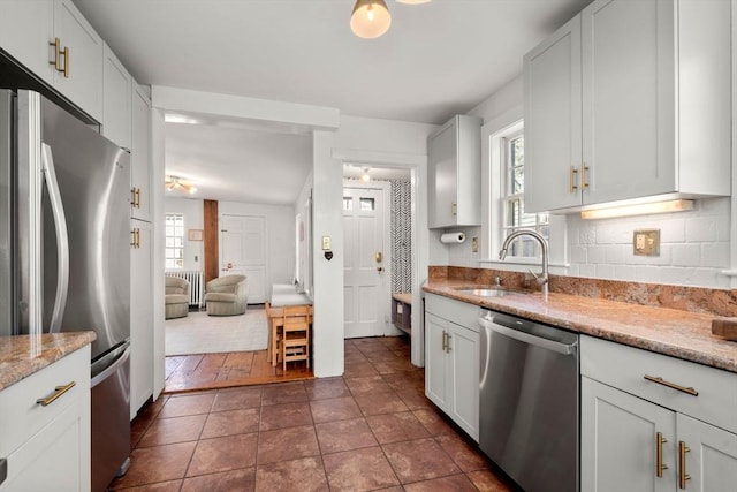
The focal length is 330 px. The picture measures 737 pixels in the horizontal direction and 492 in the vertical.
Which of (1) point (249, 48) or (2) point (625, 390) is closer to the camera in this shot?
(2) point (625, 390)

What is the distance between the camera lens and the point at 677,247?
1488mm

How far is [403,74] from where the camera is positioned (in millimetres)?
2424

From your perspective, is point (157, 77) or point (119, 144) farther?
point (157, 77)

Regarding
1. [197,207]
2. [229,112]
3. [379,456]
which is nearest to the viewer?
[379,456]

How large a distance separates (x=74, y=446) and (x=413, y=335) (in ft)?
9.08

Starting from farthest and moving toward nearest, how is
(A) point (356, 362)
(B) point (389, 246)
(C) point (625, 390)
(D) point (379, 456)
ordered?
(B) point (389, 246), (A) point (356, 362), (D) point (379, 456), (C) point (625, 390)

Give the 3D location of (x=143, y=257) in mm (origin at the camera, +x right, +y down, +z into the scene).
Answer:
(-1636, 84, 2381)

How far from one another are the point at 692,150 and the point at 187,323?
633cm

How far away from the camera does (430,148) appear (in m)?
3.33

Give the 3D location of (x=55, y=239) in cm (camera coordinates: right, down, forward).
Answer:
(-120, -3, 126)

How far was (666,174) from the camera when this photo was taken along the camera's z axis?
50.2 inches

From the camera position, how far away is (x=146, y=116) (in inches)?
100

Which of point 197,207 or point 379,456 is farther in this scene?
point 197,207

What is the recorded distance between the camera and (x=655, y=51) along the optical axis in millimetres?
1309

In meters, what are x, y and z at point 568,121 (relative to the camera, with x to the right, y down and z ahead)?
(1.03, -0.64, 1.70)

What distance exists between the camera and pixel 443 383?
7.52 ft

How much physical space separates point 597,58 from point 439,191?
5.47ft

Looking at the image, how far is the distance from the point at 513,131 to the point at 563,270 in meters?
1.20

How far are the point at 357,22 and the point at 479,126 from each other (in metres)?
1.90

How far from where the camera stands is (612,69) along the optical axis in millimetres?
1480

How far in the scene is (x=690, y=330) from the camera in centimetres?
114

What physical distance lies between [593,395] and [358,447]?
4.43 feet
